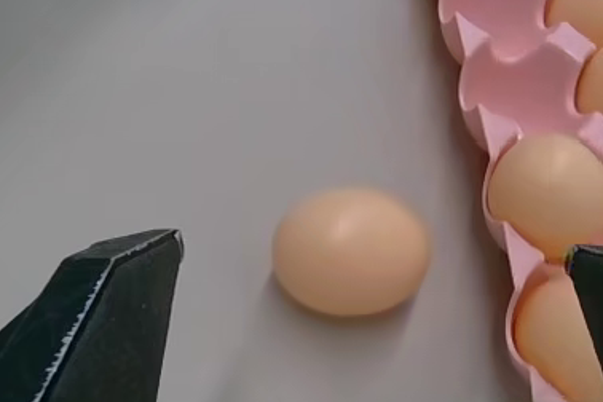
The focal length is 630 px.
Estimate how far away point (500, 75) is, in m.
0.246
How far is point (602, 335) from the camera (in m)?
0.093
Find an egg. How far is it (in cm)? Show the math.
Pixel: (350, 246)
Endpoints: (273, 252), (429, 252)
Size in the image = 429 - 273 = 156 px
True size ≈ 4.7 cm
Depth = focal length × true size / size in the image = 630 × 4.7 / 156 = 19.0 cm
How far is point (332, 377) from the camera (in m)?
0.186
